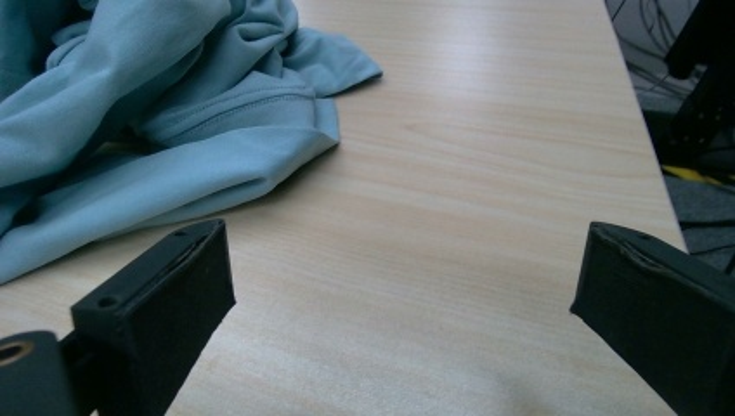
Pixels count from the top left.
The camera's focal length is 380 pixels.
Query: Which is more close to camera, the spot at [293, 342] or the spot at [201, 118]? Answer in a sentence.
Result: Of the spot at [293, 342] and the spot at [201, 118], the camera is closer to the spot at [293, 342].
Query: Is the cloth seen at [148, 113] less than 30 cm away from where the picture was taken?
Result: yes
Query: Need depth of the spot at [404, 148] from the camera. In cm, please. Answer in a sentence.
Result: From the viewpoint of this photo, the spot at [404, 148] is 20.6 cm away.
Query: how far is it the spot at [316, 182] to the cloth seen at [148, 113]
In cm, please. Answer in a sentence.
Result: As the crow flies, the spot at [316, 182] to the cloth seen at [148, 113] is 8.6 cm.
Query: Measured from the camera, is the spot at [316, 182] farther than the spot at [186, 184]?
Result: yes
